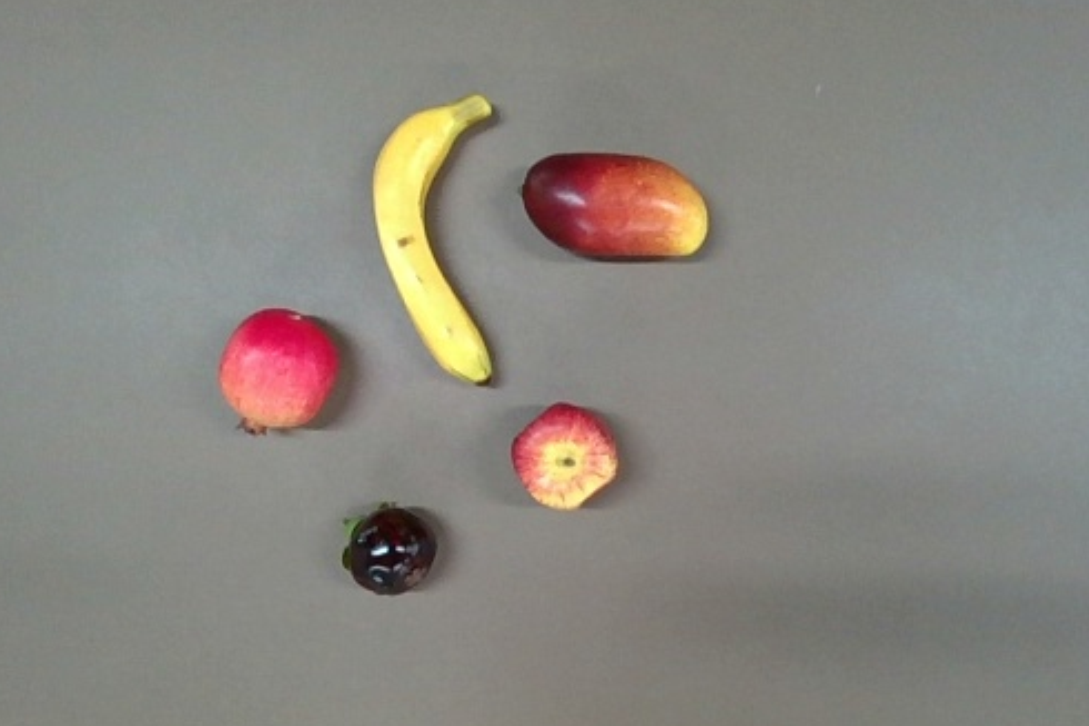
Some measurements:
- After turning the printed photo 360 degrees, which side of the oblong red-and-yellow fruit at (616,207) is the small dark plum-like fruit at (392,551) on, right or left?
= left
- Should a gripper that must stay clear of the oblong red-and-yellow fruit at (616,207) avoid moving right from the long yellow banana, as seen by the camera?
= yes
